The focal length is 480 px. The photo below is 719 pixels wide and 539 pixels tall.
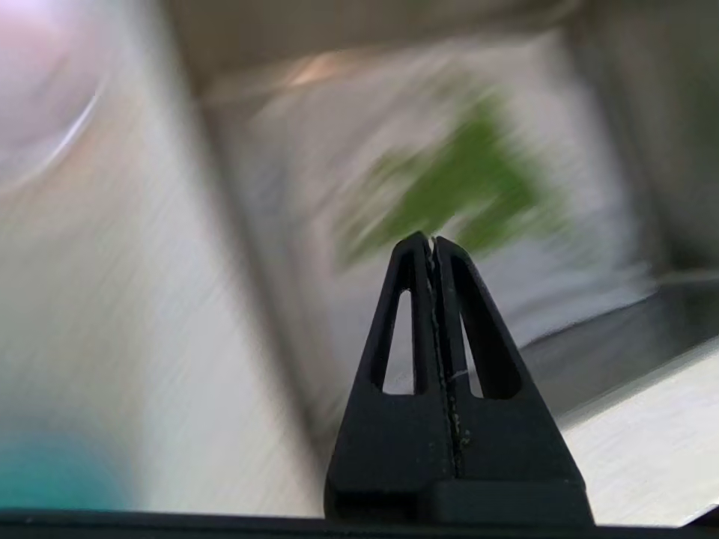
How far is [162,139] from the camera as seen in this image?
0.331 meters

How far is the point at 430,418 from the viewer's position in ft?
0.264

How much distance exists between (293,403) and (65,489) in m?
0.135

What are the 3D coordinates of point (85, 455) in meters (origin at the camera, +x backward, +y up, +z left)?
(-0.285, -0.108, 0.159)

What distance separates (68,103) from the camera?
315 millimetres

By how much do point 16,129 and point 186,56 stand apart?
12.6 centimetres

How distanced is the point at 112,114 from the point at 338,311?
20.4cm

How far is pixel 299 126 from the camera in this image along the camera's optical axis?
387 mm

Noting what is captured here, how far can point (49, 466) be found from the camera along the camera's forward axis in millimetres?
280

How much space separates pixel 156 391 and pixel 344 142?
230mm

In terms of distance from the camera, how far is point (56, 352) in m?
0.293

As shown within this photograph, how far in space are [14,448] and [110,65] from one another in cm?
24.3

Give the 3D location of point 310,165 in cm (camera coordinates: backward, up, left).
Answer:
(-38.5, 8.2, 3.9)

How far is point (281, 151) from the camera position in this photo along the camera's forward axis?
0.380 metres

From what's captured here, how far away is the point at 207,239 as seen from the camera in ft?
1.068

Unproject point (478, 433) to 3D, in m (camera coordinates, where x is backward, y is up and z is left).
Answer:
(-0.078, -0.027, -0.019)

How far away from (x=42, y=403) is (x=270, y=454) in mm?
135

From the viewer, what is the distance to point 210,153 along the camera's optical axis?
361 millimetres
